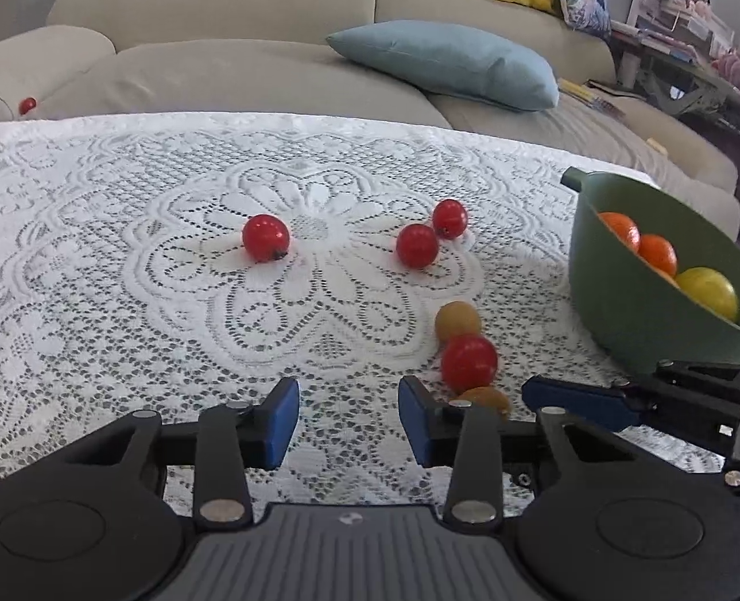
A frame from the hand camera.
Prompt: Depth reading at the light-blue cushion at x=448, y=62 (cm)?
Response: 69.0

Prompt: I'd like the distance from the camera to the green bowl at x=628, y=303. Use cm.
Response: 21.5

Prompt: nearer the camera? the beige sofa at x=232, y=68 or the surface at x=348, y=347
Response: surface at x=348, y=347

Prompt: How far is the surface at x=479, y=42 away from the light-blue cushion at x=448, y=62 (cm)?
Response: 8.9

Prompt: does the camera sit more than 36 cm from the surface at x=433, y=31
Return a boolean.
Response: True

Prompt: The green bowl at x=628, y=303 from the beige sofa at x=232, y=68, distance (cm)?
Response: 68.8

